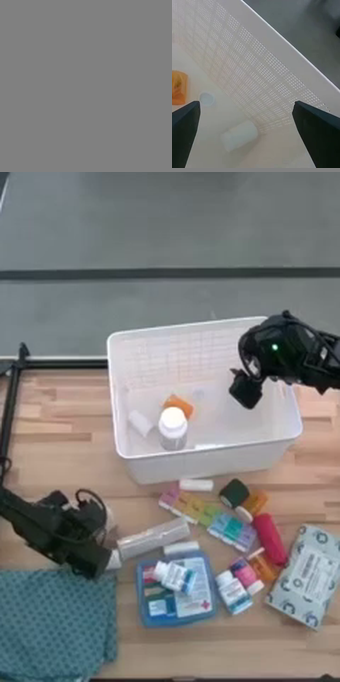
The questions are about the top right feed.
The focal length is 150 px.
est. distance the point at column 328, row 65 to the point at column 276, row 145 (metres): 1.868
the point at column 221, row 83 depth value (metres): 0.327
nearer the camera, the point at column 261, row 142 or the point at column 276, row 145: point at column 276, row 145
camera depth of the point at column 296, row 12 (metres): 2.153
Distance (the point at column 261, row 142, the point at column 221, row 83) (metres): 0.147
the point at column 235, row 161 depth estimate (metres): 0.287
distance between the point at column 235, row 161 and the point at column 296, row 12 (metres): 2.259
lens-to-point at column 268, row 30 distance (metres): 0.186
